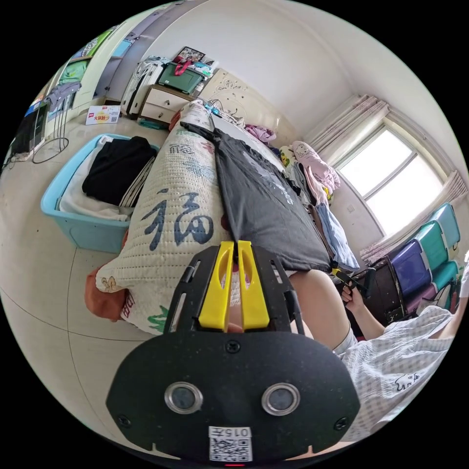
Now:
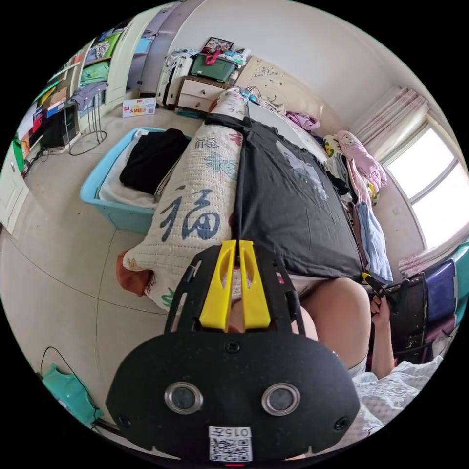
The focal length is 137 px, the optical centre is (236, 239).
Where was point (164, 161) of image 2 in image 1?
[130, 169]
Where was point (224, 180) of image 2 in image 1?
[207, 185]
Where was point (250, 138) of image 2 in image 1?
[221, 147]
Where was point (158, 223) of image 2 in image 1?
[141, 230]
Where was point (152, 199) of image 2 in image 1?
[117, 211]
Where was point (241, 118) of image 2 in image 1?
[209, 128]
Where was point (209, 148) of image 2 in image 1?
[186, 154]
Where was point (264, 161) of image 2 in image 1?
[237, 169]
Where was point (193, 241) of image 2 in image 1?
[190, 246]
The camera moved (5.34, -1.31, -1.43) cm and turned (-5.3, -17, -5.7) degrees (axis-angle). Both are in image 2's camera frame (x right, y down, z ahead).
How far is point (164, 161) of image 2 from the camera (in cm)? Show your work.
In image 1: (130, 169)
Lens distortion: too large to triangulate
Depth ≈ 48.4 cm
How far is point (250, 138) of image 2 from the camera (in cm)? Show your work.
In image 1: (221, 147)
Lens distortion: too large to triangulate
Depth ≈ 40.2 cm
